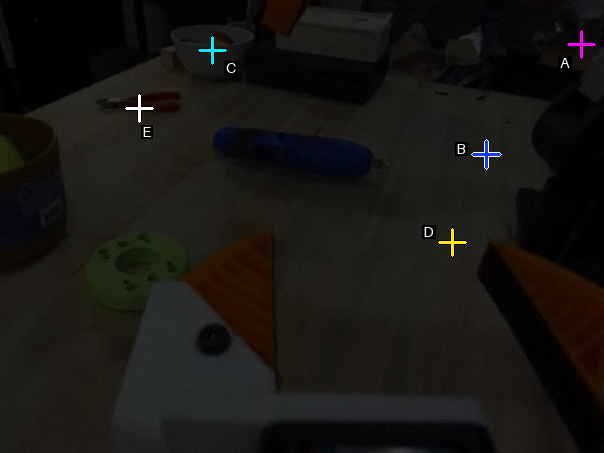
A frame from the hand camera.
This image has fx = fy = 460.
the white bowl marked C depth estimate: 788 mm
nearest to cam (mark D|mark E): mark D
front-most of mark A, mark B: mark B
